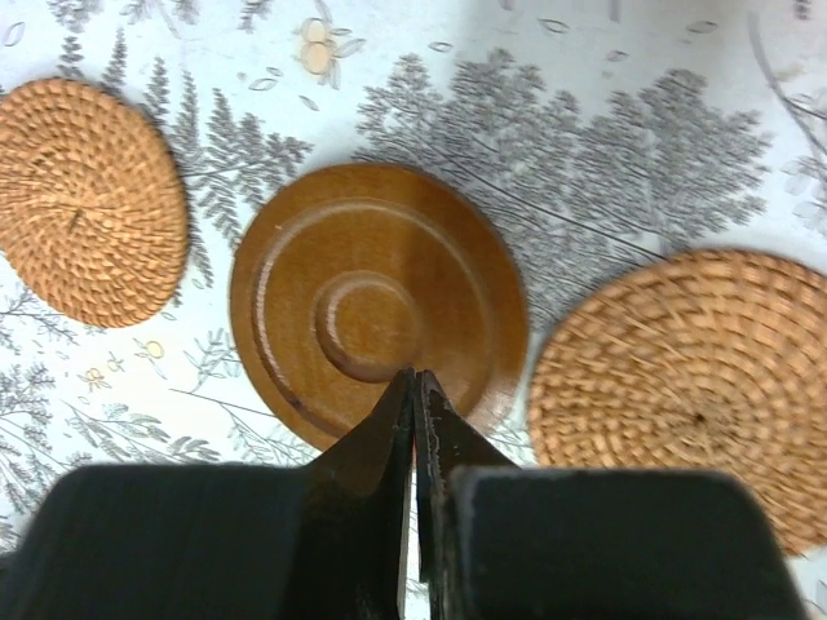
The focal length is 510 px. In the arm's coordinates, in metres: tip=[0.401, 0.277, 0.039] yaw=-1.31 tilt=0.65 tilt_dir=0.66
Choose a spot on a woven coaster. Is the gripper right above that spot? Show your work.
Woven coaster: at (93, 206)
Going straight down, the gripper lands at: (435, 354)
Gap right in the image ≈ -0.139 m
Gap up in the image ≈ 0.048 m
Image right, in the arm's axes = (cos(yaw), sin(yaw)) = (cos(-1.31), sin(-1.31)) = (0.258, -0.966)
Image up, in the arm's axes = (-sin(yaw), cos(yaw)) = (0.966, 0.258)
Move = gap right * image right + gap up * image up = -0.139 * (0.258, -0.966) + 0.048 * (0.966, 0.258) = (0.011, 0.147) m
Target = tip + move = (0.401, 0.277) + (0.011, 0.147) = (0.412, 0.424) m
Length of the move = sqrt(0.011^2 + 0.147^2) = 0.147 m
Lined up (within 0.02 m)? 0.147 >= 0.02, so no
